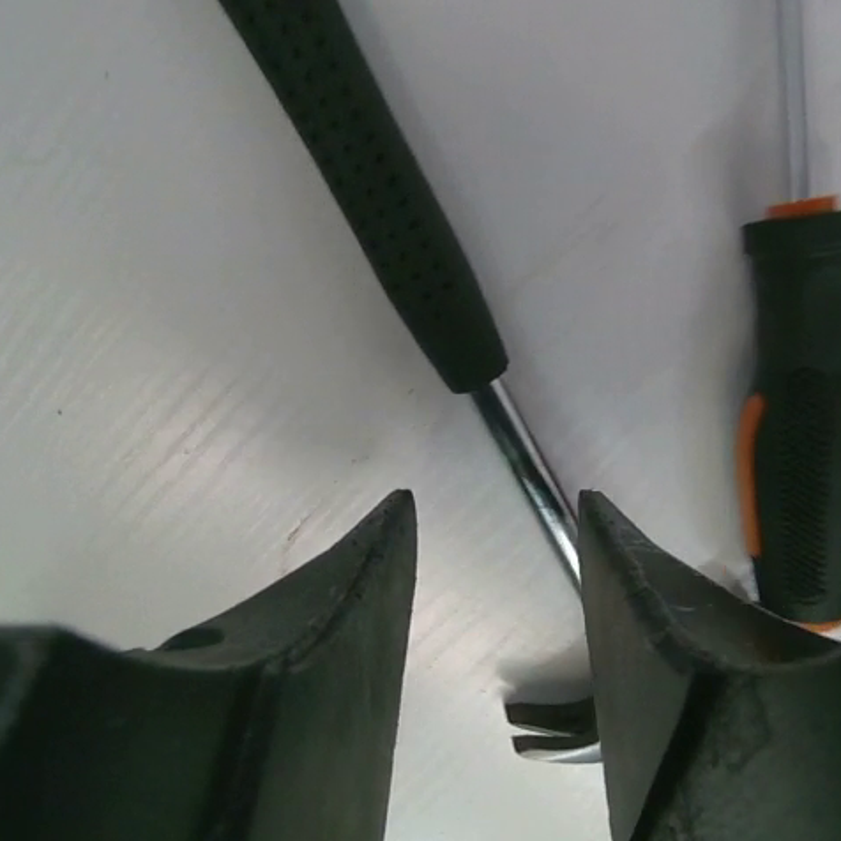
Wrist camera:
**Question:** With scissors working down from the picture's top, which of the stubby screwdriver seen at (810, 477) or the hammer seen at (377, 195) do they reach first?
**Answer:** the hammer

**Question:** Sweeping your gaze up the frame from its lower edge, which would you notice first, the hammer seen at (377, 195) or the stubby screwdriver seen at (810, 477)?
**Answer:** the stubby screwdriver

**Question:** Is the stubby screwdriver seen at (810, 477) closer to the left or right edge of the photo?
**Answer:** right

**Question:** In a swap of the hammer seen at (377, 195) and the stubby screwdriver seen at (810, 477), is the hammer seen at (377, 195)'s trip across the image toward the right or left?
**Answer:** right

